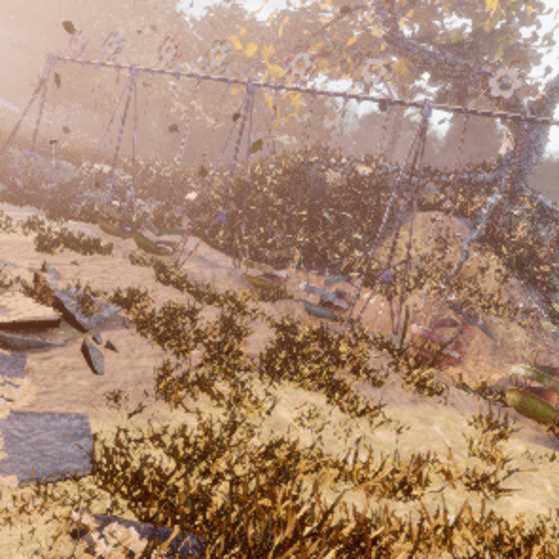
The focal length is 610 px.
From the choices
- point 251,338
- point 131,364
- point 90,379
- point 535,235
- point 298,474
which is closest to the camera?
point 298,474

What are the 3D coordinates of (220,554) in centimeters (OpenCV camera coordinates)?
(-51, 222, 545)

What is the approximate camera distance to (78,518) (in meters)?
5.99

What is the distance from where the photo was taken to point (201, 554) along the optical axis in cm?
564

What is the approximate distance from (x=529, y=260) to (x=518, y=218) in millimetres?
3678

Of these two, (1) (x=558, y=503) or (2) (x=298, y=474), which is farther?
(1) (x=558, y=503)

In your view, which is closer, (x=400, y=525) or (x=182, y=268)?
(x=400, y=525)

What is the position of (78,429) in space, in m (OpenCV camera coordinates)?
(-2.51, 1.79, 7.76)

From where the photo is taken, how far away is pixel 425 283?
20.7 m

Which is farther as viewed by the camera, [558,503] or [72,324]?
[72,324]

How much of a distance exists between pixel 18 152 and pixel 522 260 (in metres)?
26.0

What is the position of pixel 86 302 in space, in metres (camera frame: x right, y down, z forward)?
(-3.68, 0.36, 11.46)

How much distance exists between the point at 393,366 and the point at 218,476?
709 cm

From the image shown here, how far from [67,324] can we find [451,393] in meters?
7.75

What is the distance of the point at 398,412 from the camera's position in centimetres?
1141

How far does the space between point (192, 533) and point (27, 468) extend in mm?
2057

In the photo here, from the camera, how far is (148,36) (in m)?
60.5

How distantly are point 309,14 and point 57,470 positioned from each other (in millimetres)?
53843

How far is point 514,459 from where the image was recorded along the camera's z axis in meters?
10.7

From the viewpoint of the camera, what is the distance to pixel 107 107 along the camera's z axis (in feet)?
162

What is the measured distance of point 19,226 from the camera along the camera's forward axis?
731 inches

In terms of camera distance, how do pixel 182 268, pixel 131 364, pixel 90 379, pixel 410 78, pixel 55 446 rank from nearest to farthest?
pixel 55 446 < pixel 90 379 < pixel 131 364 < pixel 182 268 < pixel 410 78

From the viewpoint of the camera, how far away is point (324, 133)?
61367 mm
